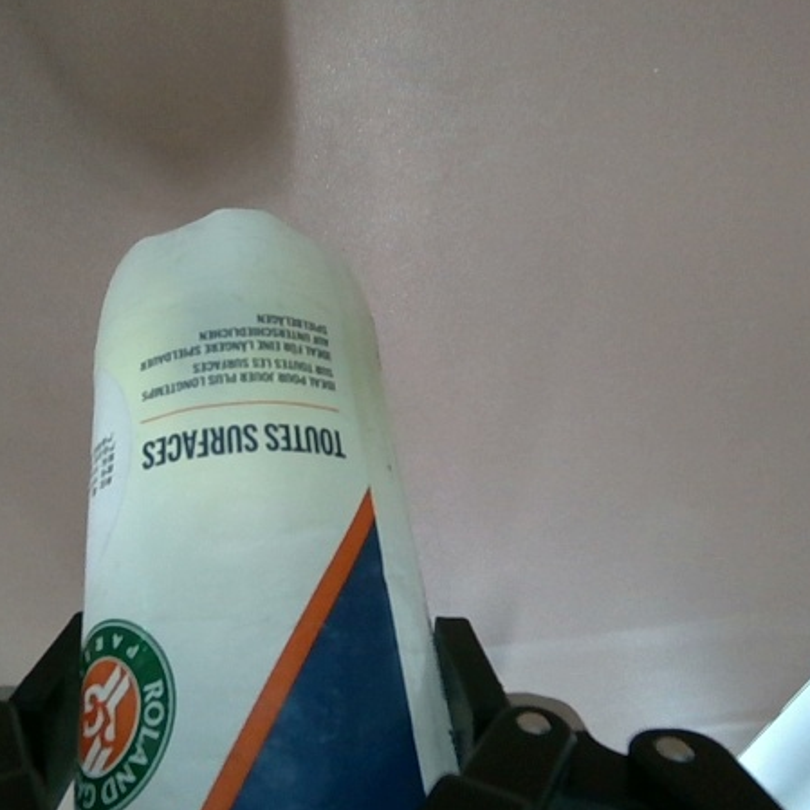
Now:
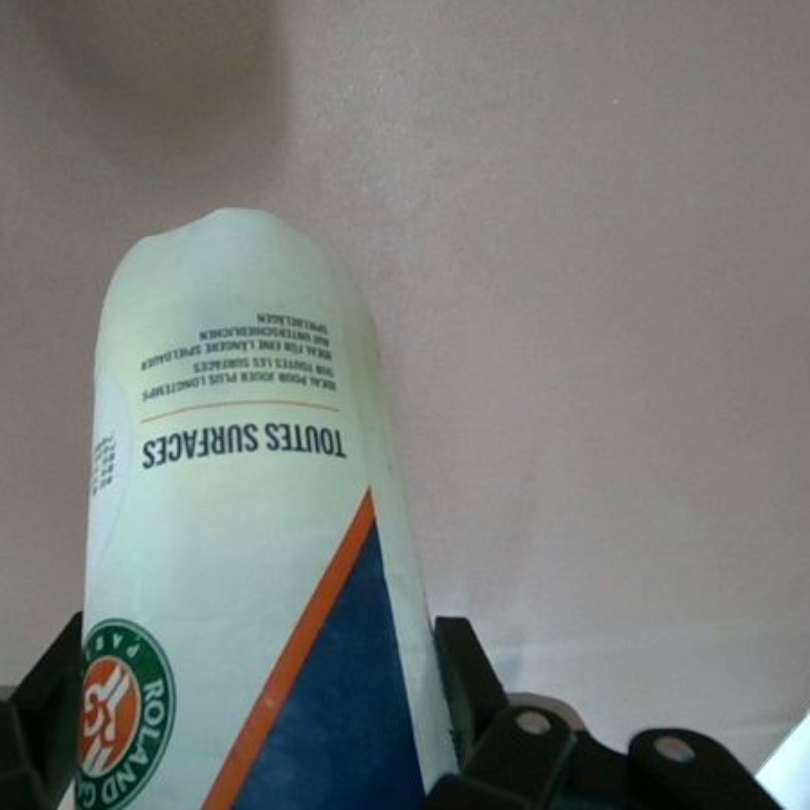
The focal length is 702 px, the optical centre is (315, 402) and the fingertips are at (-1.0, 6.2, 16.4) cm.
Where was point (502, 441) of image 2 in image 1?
[507, 435]
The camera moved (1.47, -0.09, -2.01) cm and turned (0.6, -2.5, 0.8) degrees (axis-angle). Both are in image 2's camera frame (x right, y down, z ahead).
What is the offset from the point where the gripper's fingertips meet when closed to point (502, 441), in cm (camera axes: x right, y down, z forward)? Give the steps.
Match in image 1: (507, 435)
Lens distortion: small
With the camera's turn undone = (507, 435) rotated by (-0.6, 2.5, -0.8) degrees = (541, 440)
Shift in x = 541 - 502 = 39 px
Pixels from centre = 541 - 315 = 226 px
Depth = (focal length * move right - pixels from centre * move ahead) / shift = (702 * 1.47 - 226 * (-2.01)) / 39 = (1031.94 - (-454.26)) / 39 = 1486.2 / 39 = 38.1 cm
Right of the camera = (x - centre x) * depth / focal length = (502 - 315) * 38.1 / 702 = 10.1 cm
Down from the camera = (y - centre y) * depth / focal length = (441 - 402) * 38.1 / 702 = 2.1 cm
From the fingertips = (right, down, depth) - fingertips = (10.1, 2.1, 38.1) - (-1.0, 6.2, 16.4) = (11.1, -4.1, 21.7) cm
If I closed now, would that point be between the fingertips? no
